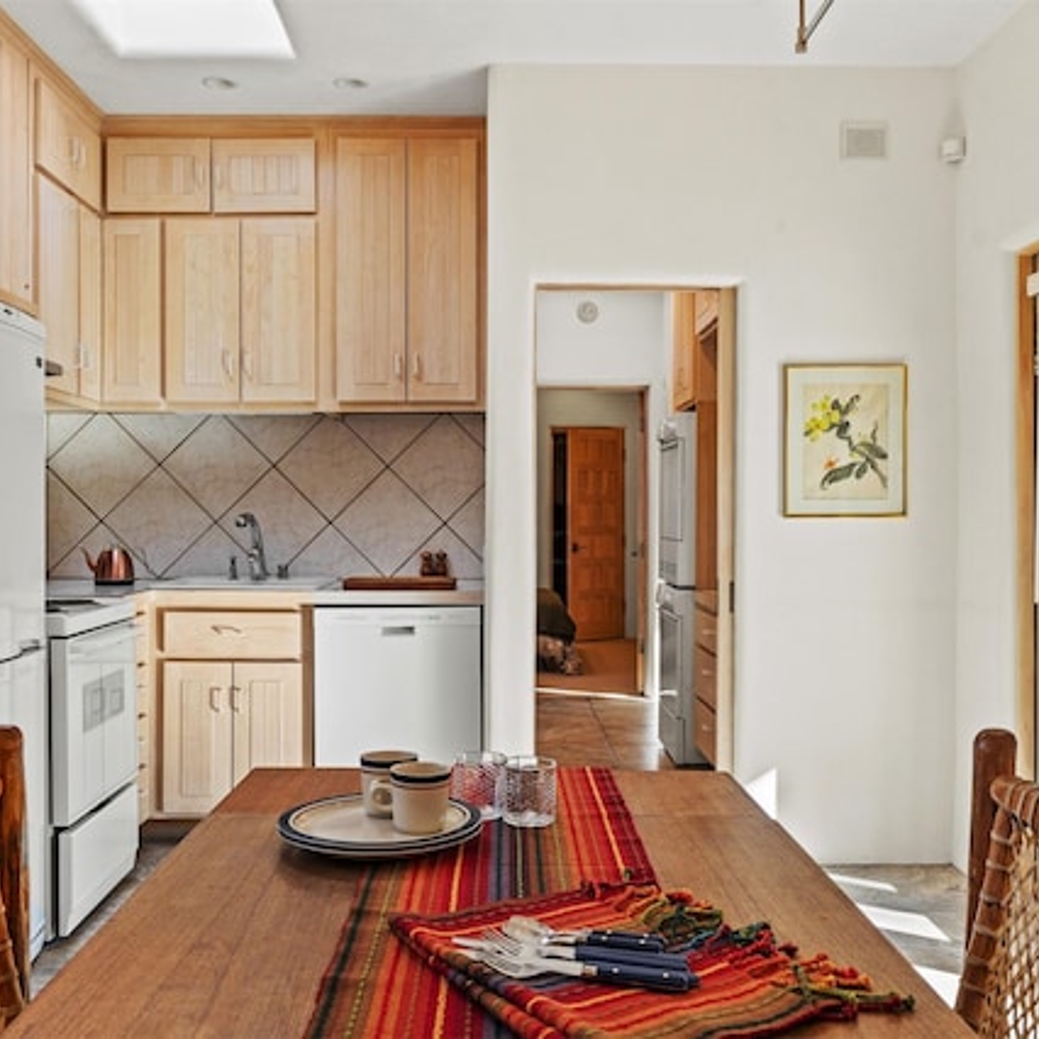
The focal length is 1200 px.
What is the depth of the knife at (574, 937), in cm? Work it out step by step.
Edge pixels: (503, 926), (665, 948)
True span across the view: about 15.8 cm
Apparent span = sqrt((665 - 503)^2 + (948 - 926)^2) = 163 px
Distance from the camera = focal length * true span / apparent span = 1200 * 15.8 / 163 = 116.3 cm
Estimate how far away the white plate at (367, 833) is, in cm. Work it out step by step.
Edge pixels: (277, 822), (479, 834)
True span across the view: about 25.7 cm
Apparent span = sqrt((479 - 277)^2 + (834 - 822)^2) = 202 px
Distance from the camera = focal length * true span / apparent span = 1200 * 25.7 / 202 = 152.7 cm
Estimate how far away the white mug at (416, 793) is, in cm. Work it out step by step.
Edge pixels: (419, 759), (419, 835)
True span across the view: about 9.7 cm
Apparent span = 835 - 759 = 76 px
Distance from the camera = focal length * true span / apparent span = 1200 * 9.7 / 76 = 153.2 cm
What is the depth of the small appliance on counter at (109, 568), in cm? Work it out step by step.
Edge pixels: (86, 565), (134, 565)
True span across the view: about 18.0 cm
Apparent span = 134 - 86 = 48 px
Distance from the camera = focal length * true span / apparent span = 1200 * 18.0 / 48 = 450.0 cm
